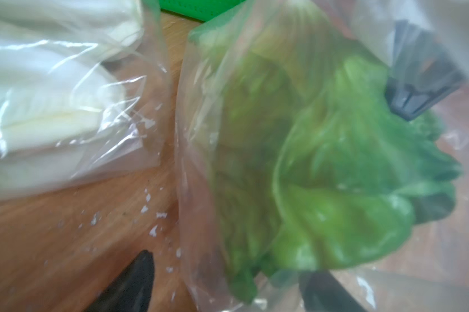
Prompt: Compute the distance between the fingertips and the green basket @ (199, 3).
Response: 27.3 cm

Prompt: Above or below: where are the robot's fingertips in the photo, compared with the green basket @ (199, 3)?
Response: below

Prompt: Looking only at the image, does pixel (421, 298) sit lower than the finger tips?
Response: yes

